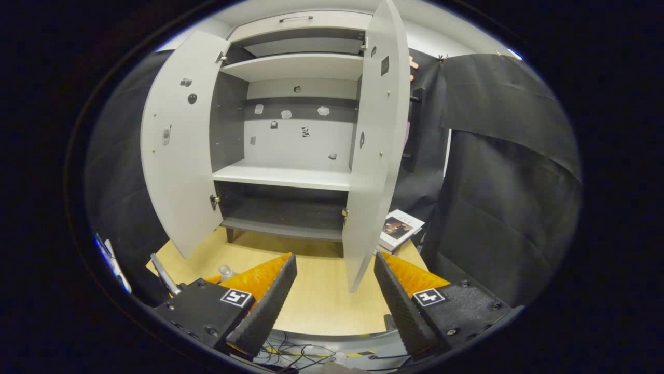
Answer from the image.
[request] What's the distance to the table at pixel (321,296) from the camera position?
[reply] 411 millimetres.
[request] does the camera sit more than 820 millimetres from the spot at pixel (357,296)
[reply] No.
[request] distance from camera to the cabinet at pixel (290,171)?
[reply] 531 millimetres.
[request] Report the depth value at the spot at pixel (297,241).
[reply] 657 millimetres.
[request] Looking at this photo, what's the depth of the spot at pixel (230,96)?
[reply] 414 millimetres.
[request] Which is the far one, the spot at pixel (329,100) or the spot at pixel (427,200)?
[reply] The spot at pixel (427,200).
